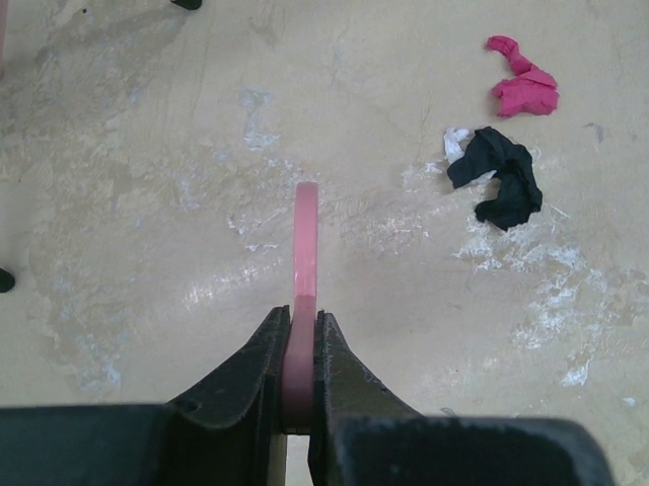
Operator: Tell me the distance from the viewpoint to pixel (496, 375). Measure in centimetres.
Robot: 36.8 cm from the camera.
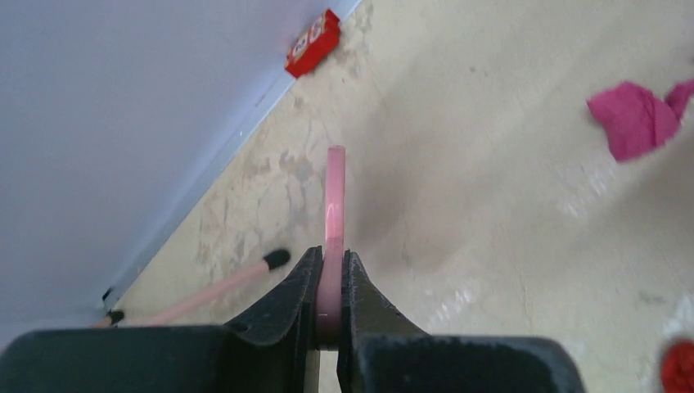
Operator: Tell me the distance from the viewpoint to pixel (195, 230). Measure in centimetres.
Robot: 45.7 cm from the camera.
